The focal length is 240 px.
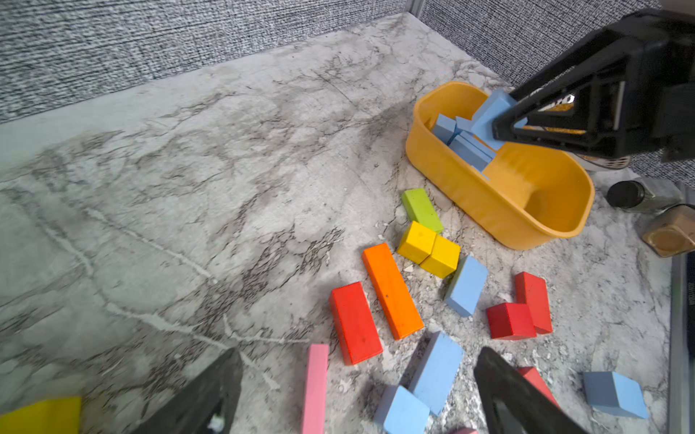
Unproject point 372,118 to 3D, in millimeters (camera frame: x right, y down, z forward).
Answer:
(28, -148, 378)

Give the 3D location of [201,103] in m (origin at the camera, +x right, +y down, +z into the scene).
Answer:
(-0.199, -0.142, 0.315)

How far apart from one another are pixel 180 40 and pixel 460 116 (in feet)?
1.390

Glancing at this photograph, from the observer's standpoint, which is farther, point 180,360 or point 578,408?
point 578,408

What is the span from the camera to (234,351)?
9.5 cm

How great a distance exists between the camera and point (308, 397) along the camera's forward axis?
174 millimetres

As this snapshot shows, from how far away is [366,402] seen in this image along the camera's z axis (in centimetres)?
20.4

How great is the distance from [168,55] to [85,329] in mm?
331

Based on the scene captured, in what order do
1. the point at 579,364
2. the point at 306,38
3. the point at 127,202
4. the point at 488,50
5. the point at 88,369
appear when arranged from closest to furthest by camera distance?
the point at 88,369, the point at 127,202, the point at 579,364, the point at 306,38, the point at 488,50

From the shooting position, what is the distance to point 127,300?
0.199m

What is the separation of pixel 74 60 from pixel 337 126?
30.7 cm

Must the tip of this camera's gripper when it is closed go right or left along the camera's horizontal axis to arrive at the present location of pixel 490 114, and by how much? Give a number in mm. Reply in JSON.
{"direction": "right", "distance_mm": 104}

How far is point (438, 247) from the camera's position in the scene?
257mm

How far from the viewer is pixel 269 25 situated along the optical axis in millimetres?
411

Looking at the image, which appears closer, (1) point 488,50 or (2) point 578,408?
(2) point 578,408

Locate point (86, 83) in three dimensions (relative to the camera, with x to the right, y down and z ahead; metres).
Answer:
(-0.324, -0.155, 0.293)

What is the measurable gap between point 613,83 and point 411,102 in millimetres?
307

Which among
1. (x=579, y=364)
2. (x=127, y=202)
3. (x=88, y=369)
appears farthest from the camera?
(x=579, y=364)

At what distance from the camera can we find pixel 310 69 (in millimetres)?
403

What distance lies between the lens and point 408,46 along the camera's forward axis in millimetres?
519

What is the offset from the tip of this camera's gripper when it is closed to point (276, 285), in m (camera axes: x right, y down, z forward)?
(-0.075, 0.007, 0.136)

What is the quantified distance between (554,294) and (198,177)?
1.429ft

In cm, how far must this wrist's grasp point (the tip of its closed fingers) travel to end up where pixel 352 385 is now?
13.8

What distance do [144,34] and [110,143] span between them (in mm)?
151

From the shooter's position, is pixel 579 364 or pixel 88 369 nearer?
pixel 88 369

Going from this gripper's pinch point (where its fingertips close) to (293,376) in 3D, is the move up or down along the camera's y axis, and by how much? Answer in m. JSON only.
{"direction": "down", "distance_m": 0.070}

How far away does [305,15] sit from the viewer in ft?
1.465
